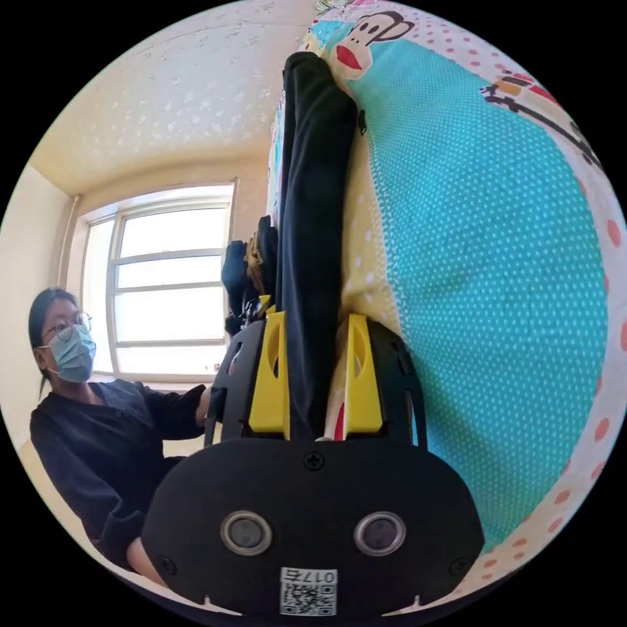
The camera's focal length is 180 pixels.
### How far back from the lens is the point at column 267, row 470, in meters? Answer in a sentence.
The distance from the camera to the point at column 267, row 470 is 0.041 meters.

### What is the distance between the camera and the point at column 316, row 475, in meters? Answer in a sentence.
The point at column 316, row 475 has a depth from the camera of 0.040 meters.

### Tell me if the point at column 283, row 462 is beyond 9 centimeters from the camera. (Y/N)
N

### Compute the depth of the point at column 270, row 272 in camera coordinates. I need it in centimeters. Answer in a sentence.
Looking through the camera, the point at column 270, row 272 is about 54.5 centimeters away.

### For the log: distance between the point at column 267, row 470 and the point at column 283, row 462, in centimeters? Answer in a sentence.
The distance of the point at column 267, row 470 from the point at column 283, row 462 is about 0.5 centimeters.

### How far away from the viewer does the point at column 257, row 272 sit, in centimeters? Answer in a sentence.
Looking through the camera, the point at column 257, row 272 is about 55.3 centimeters away.

